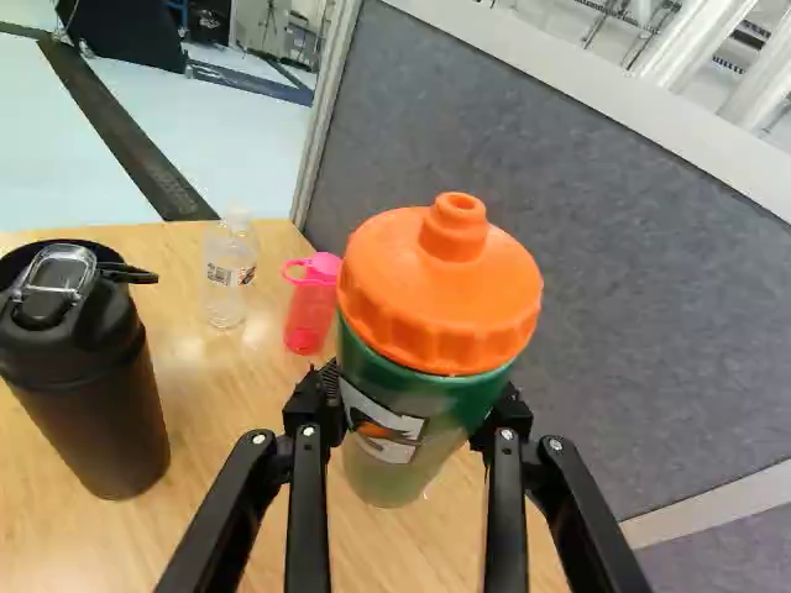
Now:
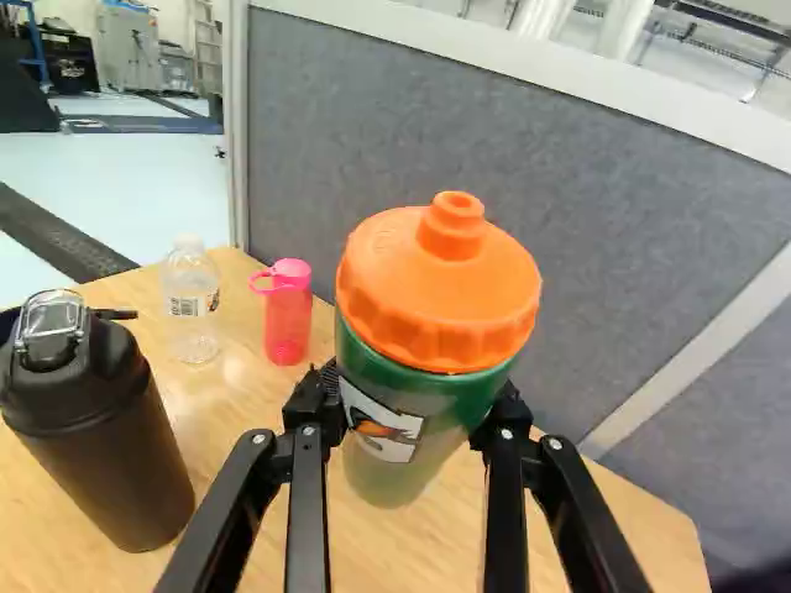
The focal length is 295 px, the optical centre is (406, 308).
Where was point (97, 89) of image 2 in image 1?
[225, 43]
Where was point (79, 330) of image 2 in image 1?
[77, 293]
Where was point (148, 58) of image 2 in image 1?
[276, 25]
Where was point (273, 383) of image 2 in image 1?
[282, 369]
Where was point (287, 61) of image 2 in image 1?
[385, 56]
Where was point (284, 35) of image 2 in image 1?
[390, 30]
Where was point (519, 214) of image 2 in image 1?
[582, 272]
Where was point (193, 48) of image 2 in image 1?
[318, 24]
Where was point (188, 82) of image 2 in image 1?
[305, 54]
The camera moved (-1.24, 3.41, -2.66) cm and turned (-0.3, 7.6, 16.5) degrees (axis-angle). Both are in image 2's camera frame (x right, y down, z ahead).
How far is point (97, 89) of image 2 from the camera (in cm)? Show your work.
Same point in image 1: (225, 43)
Lens distortion: too large to triangulate
Depth by eye ≈ 373.6 cm
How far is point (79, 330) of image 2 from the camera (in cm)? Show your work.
Same point in image 1: (77, 293)
Lens distortion: too large to triangulate
Depth by eye ≈ 16.4 cm
